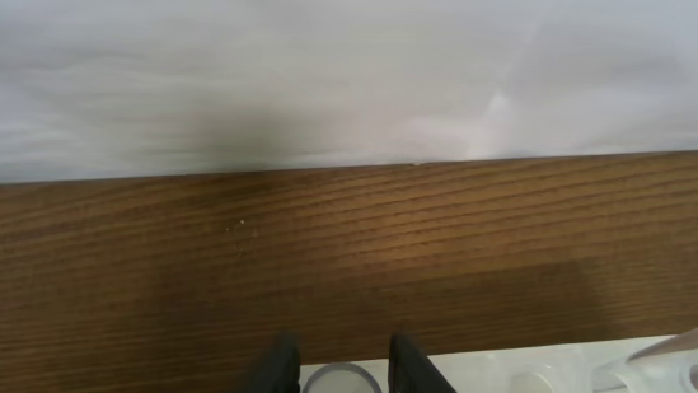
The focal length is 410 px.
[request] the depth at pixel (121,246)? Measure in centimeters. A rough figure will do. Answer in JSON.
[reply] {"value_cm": 24}
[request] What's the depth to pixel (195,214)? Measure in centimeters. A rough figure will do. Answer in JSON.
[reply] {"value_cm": 25}
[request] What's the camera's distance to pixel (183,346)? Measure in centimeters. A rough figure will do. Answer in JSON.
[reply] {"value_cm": 21}
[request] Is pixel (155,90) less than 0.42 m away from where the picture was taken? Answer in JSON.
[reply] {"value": true}
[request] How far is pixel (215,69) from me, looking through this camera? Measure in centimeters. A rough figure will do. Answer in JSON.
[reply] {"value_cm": 20}
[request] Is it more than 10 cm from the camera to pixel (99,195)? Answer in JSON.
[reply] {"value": true}
